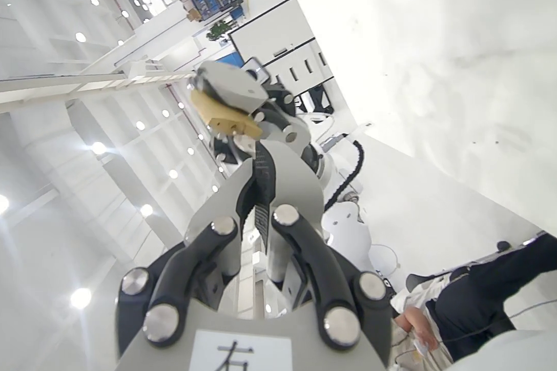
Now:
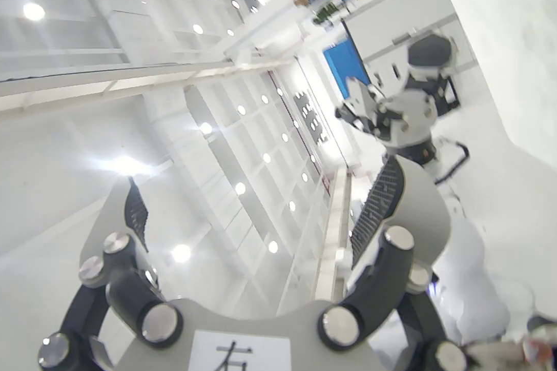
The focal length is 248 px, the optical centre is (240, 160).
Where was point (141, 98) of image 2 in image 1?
[8, 117]
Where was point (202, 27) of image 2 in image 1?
[86, 36]
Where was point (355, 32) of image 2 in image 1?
[240, 44]
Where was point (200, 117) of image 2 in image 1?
[90, 136]
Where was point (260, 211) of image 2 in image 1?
[171, 229]
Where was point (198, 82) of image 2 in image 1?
[84, 96]
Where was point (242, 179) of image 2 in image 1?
[147, 199]
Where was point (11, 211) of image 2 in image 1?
out of view
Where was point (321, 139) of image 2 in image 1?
hidden
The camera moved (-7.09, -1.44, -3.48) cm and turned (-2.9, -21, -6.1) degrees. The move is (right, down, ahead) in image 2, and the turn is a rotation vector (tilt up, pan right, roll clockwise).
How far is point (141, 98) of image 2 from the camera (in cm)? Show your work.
Match in image 1: (8, 117)
Lens distortion: too large to triangulate
Depth by eye ~ 436.2 cm
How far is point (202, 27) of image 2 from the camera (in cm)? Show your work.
Match in image 1: (86, 36)
Lens distortion: too large to triangulate
Depth by eye ~ 558.3 cm
